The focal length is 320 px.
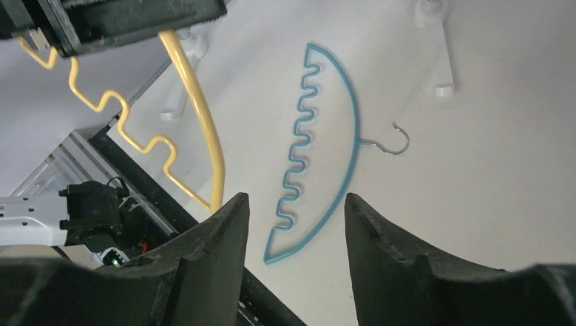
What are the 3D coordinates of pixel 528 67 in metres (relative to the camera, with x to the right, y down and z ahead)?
(0.387, -0.154, 0.492)

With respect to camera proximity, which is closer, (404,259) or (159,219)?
(404,259)

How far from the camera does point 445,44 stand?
0.531 metres

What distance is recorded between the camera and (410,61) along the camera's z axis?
1.818 feet

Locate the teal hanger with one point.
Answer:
(356, 128)

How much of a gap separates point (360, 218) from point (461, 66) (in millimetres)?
527

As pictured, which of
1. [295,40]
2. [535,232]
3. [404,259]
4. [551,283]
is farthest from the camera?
[295,40]

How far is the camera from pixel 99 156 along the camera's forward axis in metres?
0.669

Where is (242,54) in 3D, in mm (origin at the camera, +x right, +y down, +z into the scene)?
(-94, -227, 667)

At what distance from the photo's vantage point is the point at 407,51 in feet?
1.850

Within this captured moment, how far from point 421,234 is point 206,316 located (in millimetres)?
427

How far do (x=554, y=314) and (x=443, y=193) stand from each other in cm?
47.3

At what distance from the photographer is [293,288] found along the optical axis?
467mm

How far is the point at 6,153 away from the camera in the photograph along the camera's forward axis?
0.646 metres

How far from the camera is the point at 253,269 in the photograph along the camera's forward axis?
0.494 metres

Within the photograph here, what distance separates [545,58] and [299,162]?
0.432m

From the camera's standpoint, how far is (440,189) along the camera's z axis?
0.461 m

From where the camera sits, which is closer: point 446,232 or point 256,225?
point 446,232
